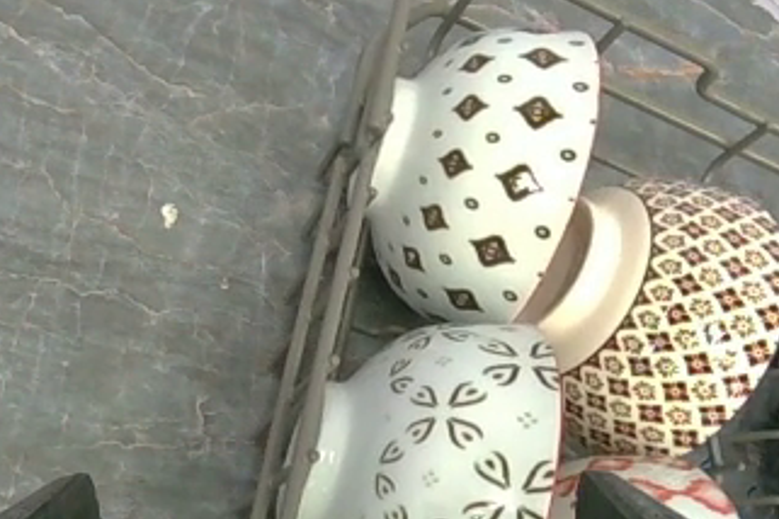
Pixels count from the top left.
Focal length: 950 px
Q1. What advance is still needed to bring the fingertips level with the leaf-patterned bowl at 421,517? Answer in centimetres. Reply in plain English.
A1. The remaining forward travel before the fingers are even with the leaf-patterned bowl at 421,517 is 4.7 centimeters.

Q2. For the leaf-patterned bowl at 421,517, what's the left/right correction for the gripper? Answer in centimetres. Reply in plain English.
A2. Laterally, the leaf-patterned bowl at 421,517 lies away from the gripper tips by 2.2 centimeters right.

